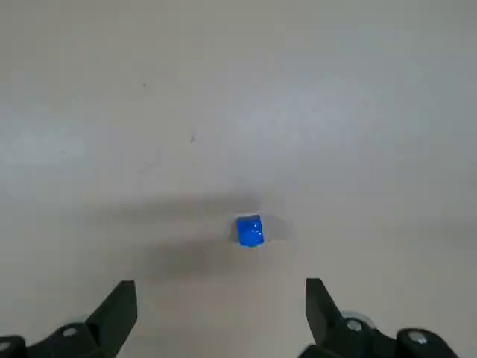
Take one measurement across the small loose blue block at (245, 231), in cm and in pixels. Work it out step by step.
True size ≈ 3.1 cm
Opposite edges: (237, 233), (262, 229)
Size in pixels = √((262 - 237)² + (233 - 229)²) = 25 px
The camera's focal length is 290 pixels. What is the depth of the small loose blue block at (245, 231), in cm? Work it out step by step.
Distance = focal length × true size / size in pixels = 290 × 3.1 / 25 = 36.0 cm
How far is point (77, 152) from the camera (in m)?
0.398
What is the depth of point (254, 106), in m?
0.388
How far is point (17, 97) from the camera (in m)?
0.393
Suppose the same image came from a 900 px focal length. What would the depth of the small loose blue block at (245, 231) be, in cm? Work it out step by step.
Distance = focal length × true size / size in pixels = 900 × 3.1 / 25 = 111.6 cm
